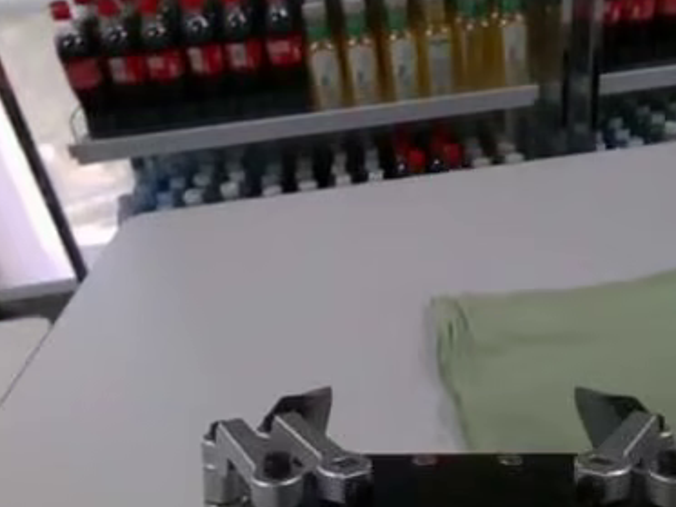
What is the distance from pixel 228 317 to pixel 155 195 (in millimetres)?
909

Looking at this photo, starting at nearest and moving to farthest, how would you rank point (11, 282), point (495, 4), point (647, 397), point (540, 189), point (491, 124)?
point (647, 397), point (540, 189), point (495, 4), point (491, 124), point (11, 282)

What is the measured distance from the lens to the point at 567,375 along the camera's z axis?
14.73 inches

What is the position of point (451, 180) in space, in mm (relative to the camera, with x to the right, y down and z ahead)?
(126, -80, 650)

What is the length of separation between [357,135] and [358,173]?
13.9cm

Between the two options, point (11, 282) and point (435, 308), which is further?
point (11, 282)

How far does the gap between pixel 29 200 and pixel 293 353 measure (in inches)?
67.12

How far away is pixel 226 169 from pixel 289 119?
263mm

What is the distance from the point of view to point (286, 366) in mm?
434

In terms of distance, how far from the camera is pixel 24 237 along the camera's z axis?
1978 millimetres

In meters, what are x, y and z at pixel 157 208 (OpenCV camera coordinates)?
(-0.369, -0.095, 1.306)

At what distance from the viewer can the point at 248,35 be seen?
1.093m

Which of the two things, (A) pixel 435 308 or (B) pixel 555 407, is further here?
(A) pixel 435 308

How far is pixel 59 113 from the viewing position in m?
1.678

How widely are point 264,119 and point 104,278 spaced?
0.630 metres

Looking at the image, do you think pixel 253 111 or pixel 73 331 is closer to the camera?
pixel 73 331

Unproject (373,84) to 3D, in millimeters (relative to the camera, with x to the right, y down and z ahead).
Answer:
(70, -320, 1134)

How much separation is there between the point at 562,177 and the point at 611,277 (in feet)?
0.623

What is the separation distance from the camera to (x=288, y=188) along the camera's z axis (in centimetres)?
128.8

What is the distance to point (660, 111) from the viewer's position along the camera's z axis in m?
1.272

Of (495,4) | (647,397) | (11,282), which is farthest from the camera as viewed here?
(11,282)

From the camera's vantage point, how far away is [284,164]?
4.444ft

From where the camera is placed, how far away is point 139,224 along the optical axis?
67.3 centimetres
